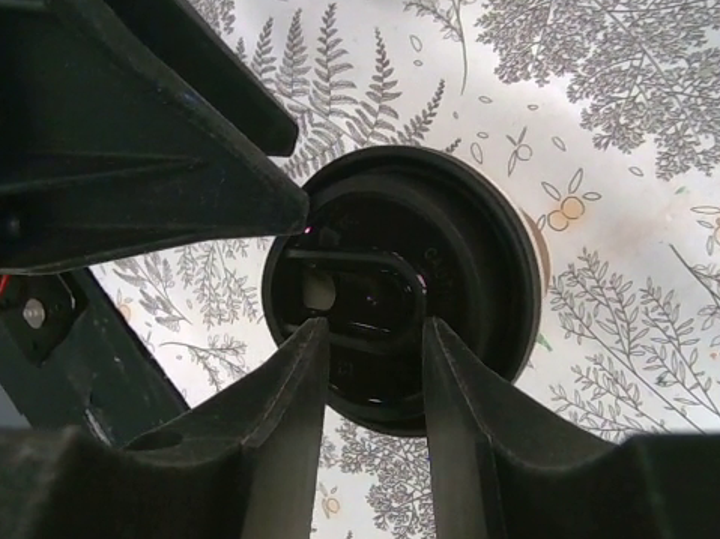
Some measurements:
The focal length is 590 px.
When you look at this picture and think about how far things are from the camera, which would you say is nearer, the spot at pixel 699,162 or the spot at pixel 526,457?

the spot at pixel 526,457

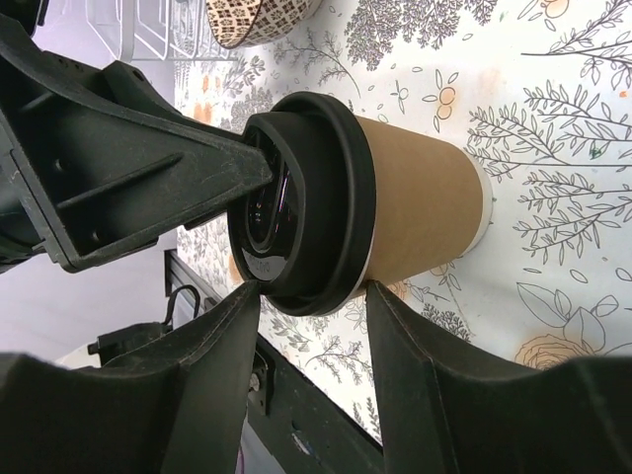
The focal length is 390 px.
When you look at this picture and think about how far things are from the camera, which would you say is nearer, the spot at pixel 284,373 or the spot at pixel 409,427?

the spot at pixel 409,427

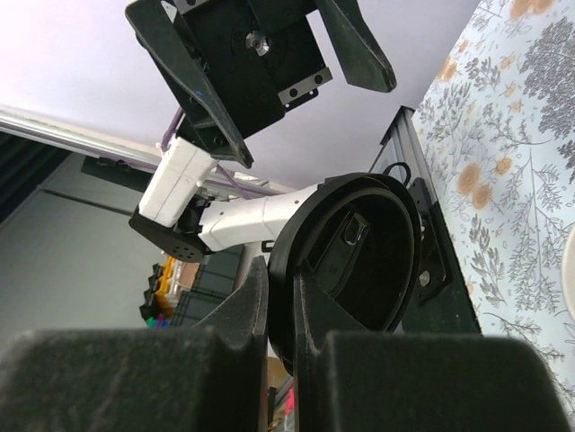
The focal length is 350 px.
When you look at this picture and think about how far things are from the camera, which would you say is nearer, the spot at pixel 137,274 or the spot at pixel 516,265?

the spot at pixel 516,265

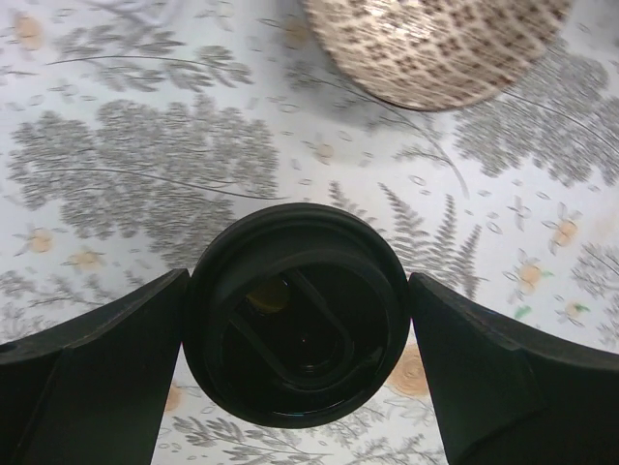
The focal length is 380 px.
When you look at this picture and think about how far things are from the camera, which would you say is nearer, the spot at pixel 126,422 or the spot at pixel 284,100?

the spot at pixel 126,422

